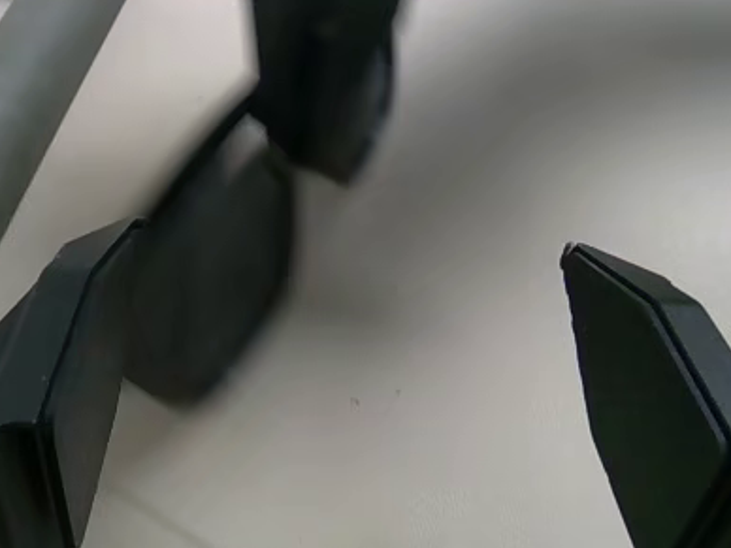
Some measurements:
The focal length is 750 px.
how far away is the spot at pixel x=362, y=449 from the camera in this shot
Round it. Reply in plain English.
7 inches from the camera.
Estimate depth: the spot at pixel x=298, y=98. Round it. Reply in plain English.
Roughly 8 inches.
how far away is the spot at pixel x=381, y=307 from the camera in this shot
Round it. Reply in plain English.
That's 8 inches.
